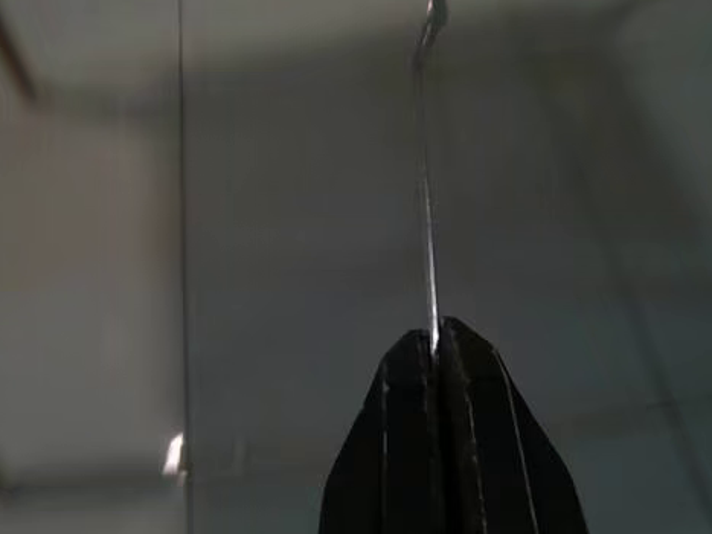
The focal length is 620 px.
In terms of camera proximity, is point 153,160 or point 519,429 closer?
point 519,429

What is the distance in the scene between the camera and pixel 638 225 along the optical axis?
894 millimetres

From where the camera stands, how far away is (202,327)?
33.38 inches

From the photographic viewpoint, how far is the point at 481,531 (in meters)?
0.07

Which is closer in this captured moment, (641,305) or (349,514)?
(349,514)

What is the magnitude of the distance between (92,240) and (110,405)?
0.25m

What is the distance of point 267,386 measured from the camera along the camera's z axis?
2.656 feet

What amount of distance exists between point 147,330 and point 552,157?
0.64 m

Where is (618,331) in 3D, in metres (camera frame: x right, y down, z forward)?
(0.358, 0.088, 0.832)

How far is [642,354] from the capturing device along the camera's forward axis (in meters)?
0.82

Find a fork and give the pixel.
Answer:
(436, 5)

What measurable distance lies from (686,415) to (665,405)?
2.9 centimetres

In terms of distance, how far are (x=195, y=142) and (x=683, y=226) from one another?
747 mm

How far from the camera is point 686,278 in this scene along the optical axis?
86.0 centimetres

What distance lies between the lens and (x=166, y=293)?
2.857 ft

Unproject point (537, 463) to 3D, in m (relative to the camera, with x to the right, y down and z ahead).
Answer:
(0.022, 0.023, 0.074)

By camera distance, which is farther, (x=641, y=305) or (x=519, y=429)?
(x=641, y=305)

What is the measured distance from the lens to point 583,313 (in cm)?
84.1
